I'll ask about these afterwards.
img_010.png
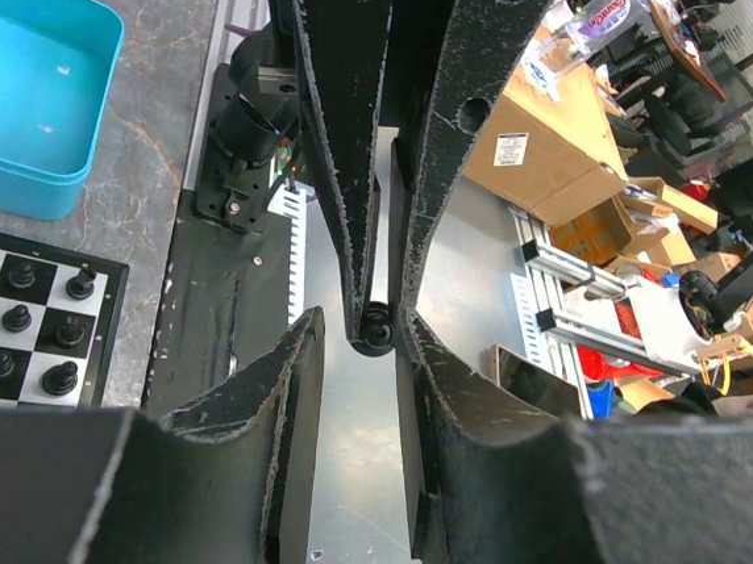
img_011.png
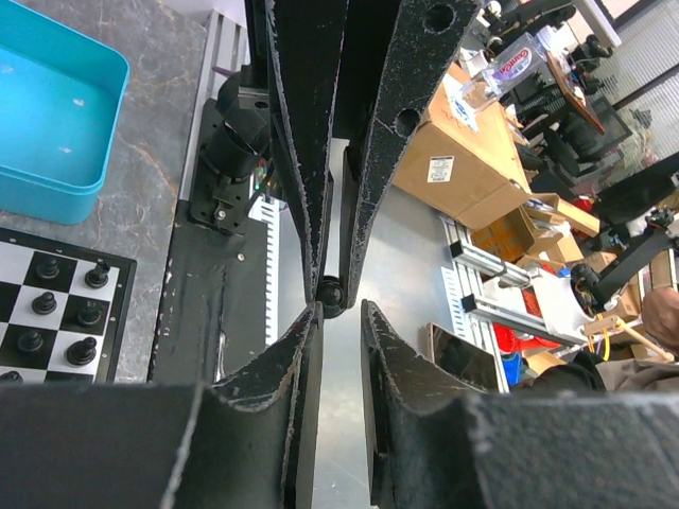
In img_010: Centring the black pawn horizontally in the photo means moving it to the right.
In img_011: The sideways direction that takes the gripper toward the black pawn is left.
